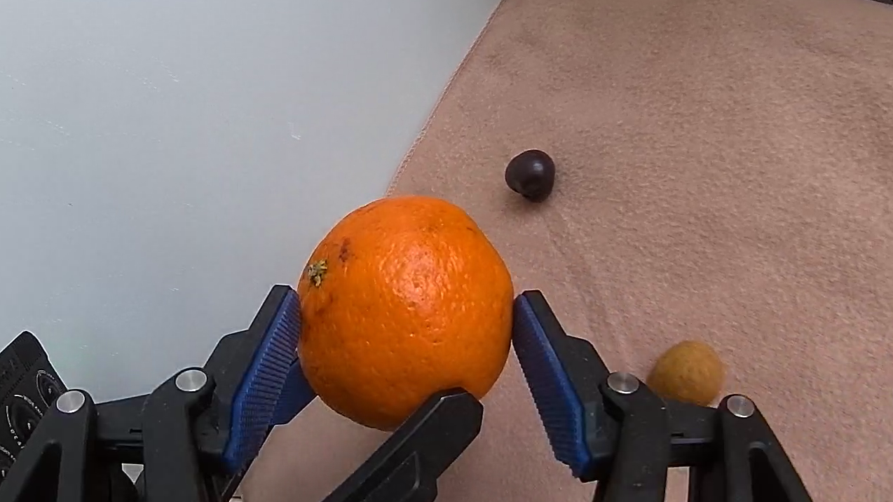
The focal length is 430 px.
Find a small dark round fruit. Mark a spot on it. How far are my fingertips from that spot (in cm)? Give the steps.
Where the fingertips would meet: pixel (405, 306), depth ≈ 12.9 cm
Small dark round fruit: pixel (530, 176), depth ≈ 18.9 cm
Forward = object depth − fingertip depth = 18.9 − 12.9 = 6.0 cm
Right of the fingertips ≈ 5.7 cm
Down from the fingertips ≈ -4.1 cm
Straight-line distance = √(forward² + right² + down²) = √(6.0² + 5.7² + (-4.1)²) = 9.2 cm
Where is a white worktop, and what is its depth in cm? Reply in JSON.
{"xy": [119, 60], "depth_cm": 16.7}
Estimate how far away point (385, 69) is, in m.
0.248
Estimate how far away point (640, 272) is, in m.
0.146
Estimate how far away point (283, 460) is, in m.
0.229
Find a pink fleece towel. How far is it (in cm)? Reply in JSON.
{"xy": [750, 165], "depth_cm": 12.5}
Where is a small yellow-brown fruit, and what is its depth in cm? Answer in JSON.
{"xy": [687, 370], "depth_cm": 10.1}
